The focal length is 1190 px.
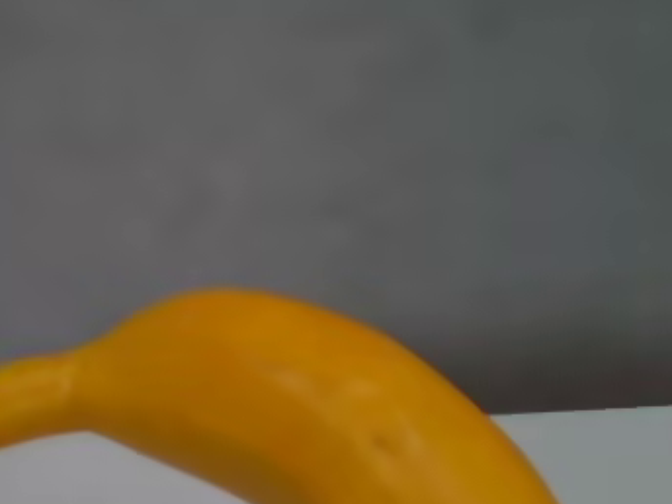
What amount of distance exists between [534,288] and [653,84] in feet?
0.384

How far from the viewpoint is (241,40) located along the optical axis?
0.509m

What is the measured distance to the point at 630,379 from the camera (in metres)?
0.659

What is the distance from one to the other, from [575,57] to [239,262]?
180 mm

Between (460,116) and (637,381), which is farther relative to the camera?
(637,381)

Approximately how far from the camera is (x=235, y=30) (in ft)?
1.658

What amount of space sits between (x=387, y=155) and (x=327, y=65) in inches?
2.18

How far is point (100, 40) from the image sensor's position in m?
0.496

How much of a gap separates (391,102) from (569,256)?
13.2 centimetres

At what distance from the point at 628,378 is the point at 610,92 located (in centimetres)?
17.6

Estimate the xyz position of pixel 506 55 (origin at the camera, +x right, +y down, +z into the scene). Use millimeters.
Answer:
(76, -88, 537)

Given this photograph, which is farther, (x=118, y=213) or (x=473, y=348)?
(x=473, y=348)

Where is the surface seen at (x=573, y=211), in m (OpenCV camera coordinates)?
(0.115, -0.020, 0.589)

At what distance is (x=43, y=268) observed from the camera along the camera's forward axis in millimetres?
551

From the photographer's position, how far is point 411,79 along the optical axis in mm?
534

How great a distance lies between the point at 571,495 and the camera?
554 millimetres

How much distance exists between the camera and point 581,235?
1.963 ft

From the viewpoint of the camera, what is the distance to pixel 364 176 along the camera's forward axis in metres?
0.557

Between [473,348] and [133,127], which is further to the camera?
[473,348]

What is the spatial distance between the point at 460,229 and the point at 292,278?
0.085m

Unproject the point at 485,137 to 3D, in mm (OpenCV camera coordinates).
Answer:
(69, -53, 557)
